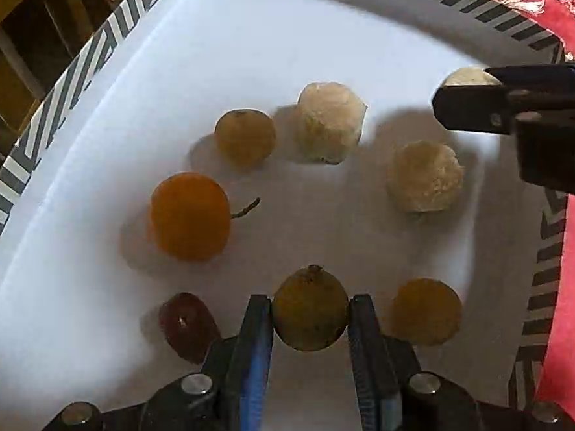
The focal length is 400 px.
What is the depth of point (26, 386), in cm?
12.9
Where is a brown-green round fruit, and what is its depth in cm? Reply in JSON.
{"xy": [311, 312], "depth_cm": 10.9}
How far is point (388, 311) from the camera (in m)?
0.160
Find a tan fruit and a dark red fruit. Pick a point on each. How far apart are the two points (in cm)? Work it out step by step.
Tan fruit: at (244, 137), depth ≈ 16.0 cm
Dark red fruit: at (184, 326), depth ≈ 13.4 cm
Difference across the image ≈ 7.4 cm
Depth difference = 16.0 − 13.4 = 2.6 cm
Straight-line distance = √(difference across the image² + depth difference²) = √(7.4² + 2.6²) = 7.8 cm
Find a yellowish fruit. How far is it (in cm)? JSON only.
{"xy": [426, 310], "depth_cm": 14.2}
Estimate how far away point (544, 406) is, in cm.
6.5
